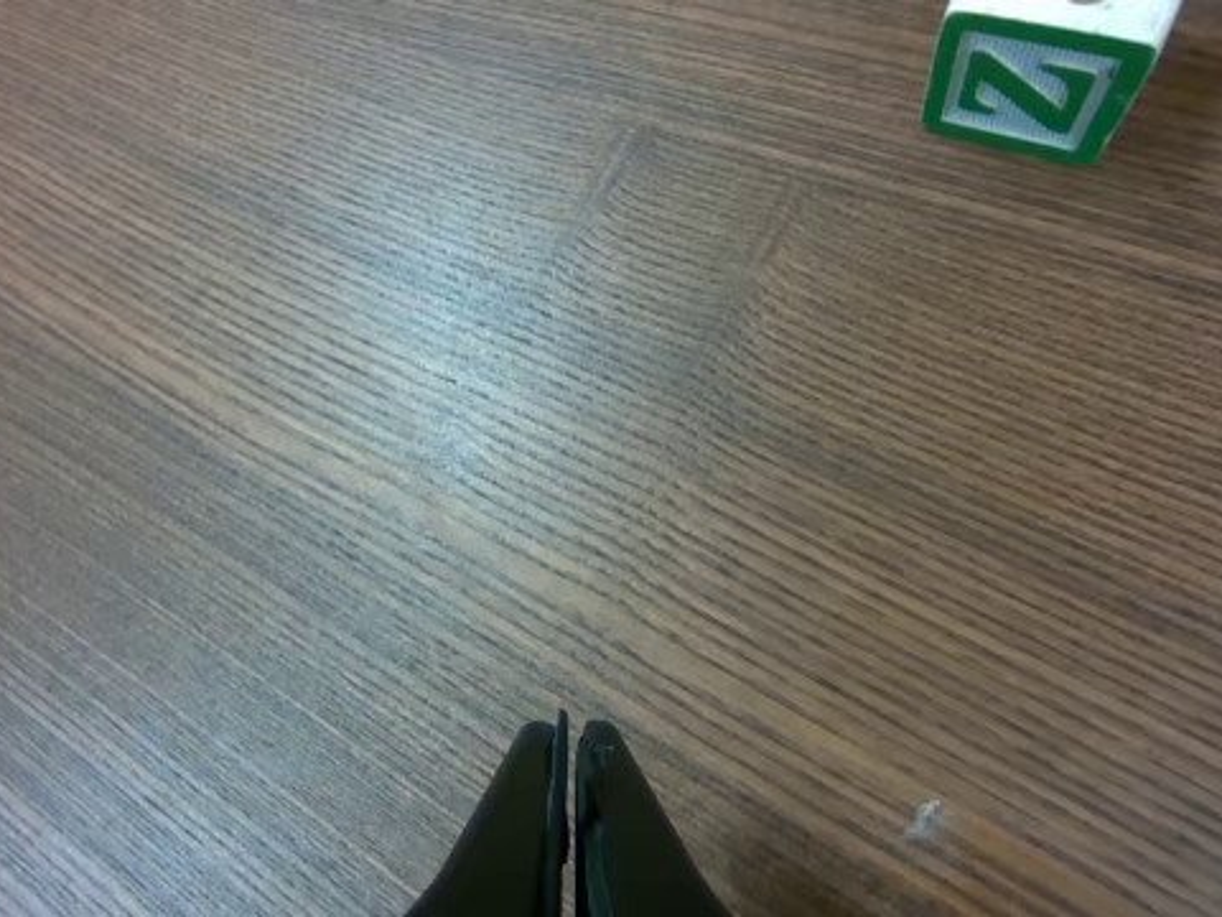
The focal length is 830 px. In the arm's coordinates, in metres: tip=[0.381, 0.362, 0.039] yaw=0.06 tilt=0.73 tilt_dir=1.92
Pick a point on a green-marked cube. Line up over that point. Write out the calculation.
Green-marked cube: at (1045, 62)
Where the gripper would land: (641, 734)
Error right in the image: about 0.069 m
Error up in the image: about 0.101 m
Image right, in the arm's axes = (cos(yaw), sin(yaw)) = (cos(0.06), sin(0.06)) = (0.998, 0.060)
Image up, in the arm's axes = (-sin(yaw), cos(yaw)) = (-0.060, 0.998)
Move = error right * image right + error up * image up = 0.069 * (0.998, 0.060) + 0.101 * (-0.060, 0.998) = (0.063, 0.105) m
Goal = tip + move = (0.381, 0.362) + (0.063, 0.105) = (0.444, 0.467) m
Length of the move = sqrt(0.063^2 + 0.105^2) = 0.122 m
Lined up before moving (within 0.02 m)? 0.122 >= 0.02, so no
